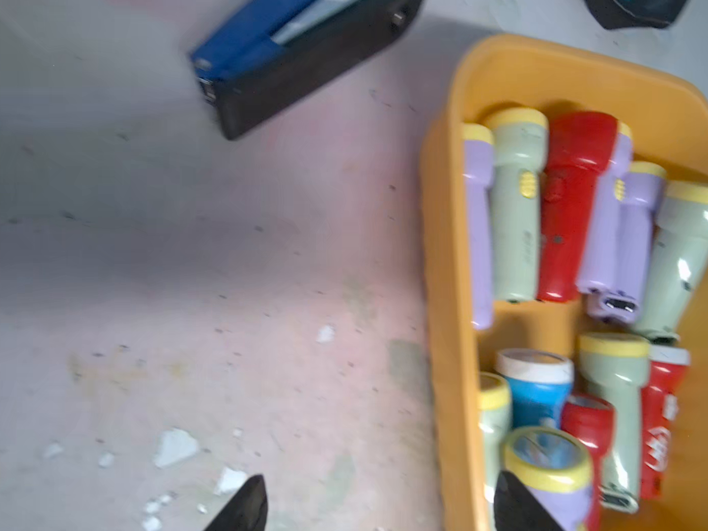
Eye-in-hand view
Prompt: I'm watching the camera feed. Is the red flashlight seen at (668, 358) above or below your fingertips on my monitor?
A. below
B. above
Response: B.

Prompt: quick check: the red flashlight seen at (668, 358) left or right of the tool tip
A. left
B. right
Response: B.

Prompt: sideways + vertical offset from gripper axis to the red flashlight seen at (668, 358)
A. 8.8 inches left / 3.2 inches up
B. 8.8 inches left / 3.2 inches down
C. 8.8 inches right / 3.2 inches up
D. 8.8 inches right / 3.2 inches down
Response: D.

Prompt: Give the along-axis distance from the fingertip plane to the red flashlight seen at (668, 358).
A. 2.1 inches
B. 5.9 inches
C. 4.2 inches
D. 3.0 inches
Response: B.

